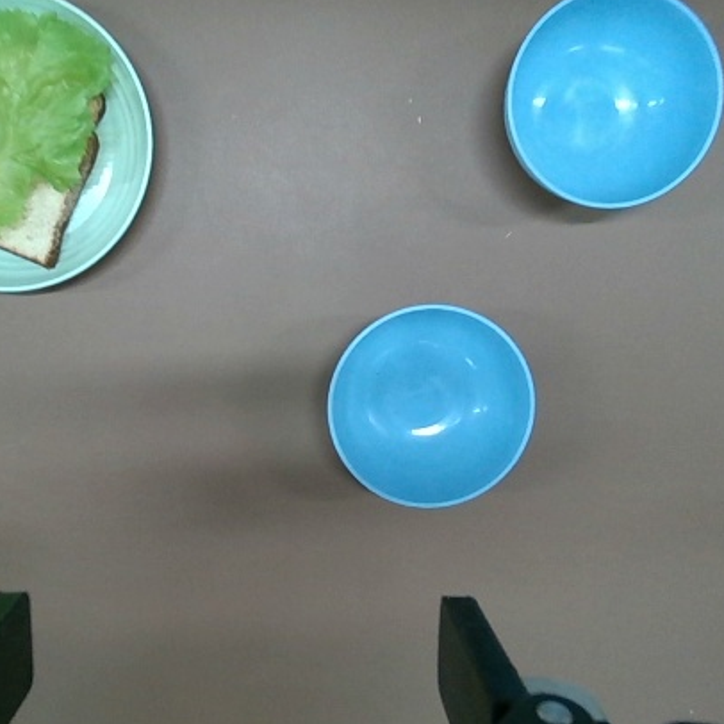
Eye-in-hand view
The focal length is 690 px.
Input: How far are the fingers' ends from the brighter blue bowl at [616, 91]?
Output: 44.4 centimeters
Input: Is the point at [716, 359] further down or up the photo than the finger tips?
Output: up
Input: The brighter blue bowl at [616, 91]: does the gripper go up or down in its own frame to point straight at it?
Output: up
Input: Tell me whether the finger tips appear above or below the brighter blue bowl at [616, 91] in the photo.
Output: below
